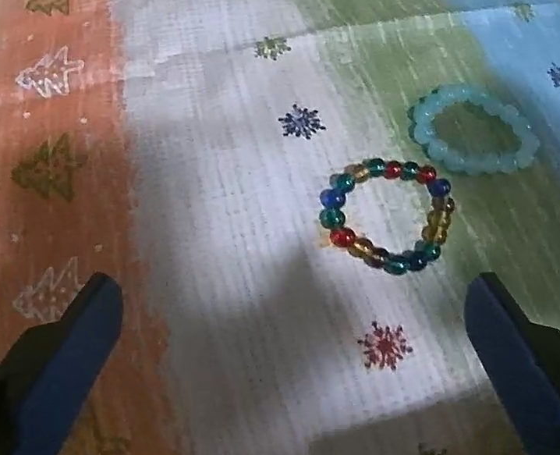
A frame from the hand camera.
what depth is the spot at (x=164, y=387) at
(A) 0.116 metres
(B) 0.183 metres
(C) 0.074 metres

B

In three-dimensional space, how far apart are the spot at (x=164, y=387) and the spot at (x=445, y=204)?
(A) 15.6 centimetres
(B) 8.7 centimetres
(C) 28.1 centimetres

A

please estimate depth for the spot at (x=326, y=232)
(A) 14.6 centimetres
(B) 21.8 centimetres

B

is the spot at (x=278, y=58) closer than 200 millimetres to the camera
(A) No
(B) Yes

A

